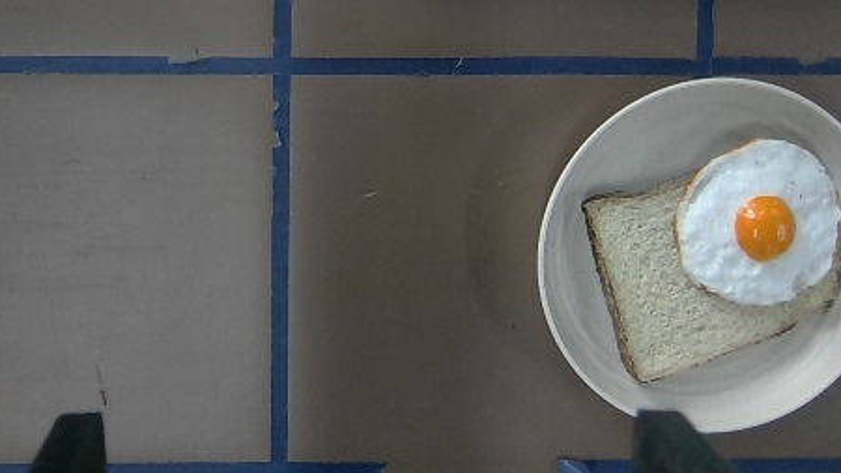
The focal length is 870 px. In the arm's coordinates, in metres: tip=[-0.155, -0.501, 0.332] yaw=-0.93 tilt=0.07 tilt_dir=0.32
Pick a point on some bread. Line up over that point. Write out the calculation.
Bread: pixel (673, 326)
Where the gripper would land: (308, 197)
Error right in the image ≈ 0.203 m
Error up in the image ≈ -0.076 m
Image right, in the arm's axes = (cos(yaw), sin(yaw)) = (cos(-0.93), sin(-0.93)) = (0.598, -0.802)
Image up, in the arm's axes = (-sin(yaw), cos(yaw)) = (0.802, 0.598)
Move = error right × image right + error up × image up = 0.203 × (0.598, -0.802) + (-0.076) × (0.802, 0.598) = (0.060, -0.208) m
New position = tip + move = (-0.155, -0.501) + (0.060, -0.208) = (-0.095, -0.709) m
Length of the move = √(0.060² + (-0.208)²) = 0.216 m
Lined up already (within 0.02 m)? 0.216 ≥ 0.02, so no
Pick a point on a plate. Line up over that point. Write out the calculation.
Plate: pixel (656, 139)
Where the gripper would land: (308, 197)
Error right in the image ≈ 0.197 m
Error up in the image ≈ 0.029 m
Image right, in the arm's axes = (cos(yaw), sin(yaw)) = (cos(-0.93), sin(-0.93)) = (0.598, -0.802)
Image up, in the arm's axes = (-sin(yaw), cos(yaw)) = (0.802, 0.598)
Move = error right × image right + error up × image up = 0.197 × (0.598, -0.802) + 0.029 × (0.802, 0.598) = (0.141, -0.141) m
New position = tip + move = (-0.155, -0.501) + (0.141, -0.141) = (-0.014, -0.642) m
Length of the move = √(0.141² + (-0.141)²) = 0.199 m
Lined up already (within 0.02 m)? 0.199 ≥ 0.02, so no
